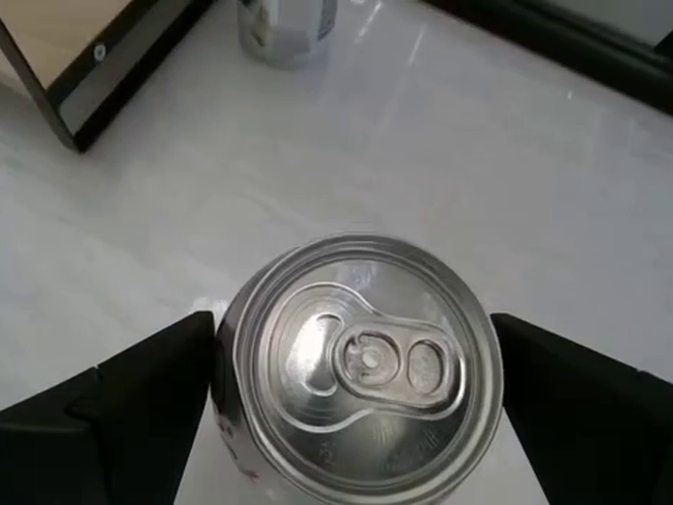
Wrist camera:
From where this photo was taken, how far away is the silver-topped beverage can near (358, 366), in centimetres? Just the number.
8.7
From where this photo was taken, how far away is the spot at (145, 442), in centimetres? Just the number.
6.8
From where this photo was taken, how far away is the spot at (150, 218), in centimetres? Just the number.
19.5
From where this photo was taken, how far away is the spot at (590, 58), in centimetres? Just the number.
26.7
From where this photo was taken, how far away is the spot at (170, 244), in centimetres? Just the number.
19.1
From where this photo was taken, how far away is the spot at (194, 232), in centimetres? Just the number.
19.5
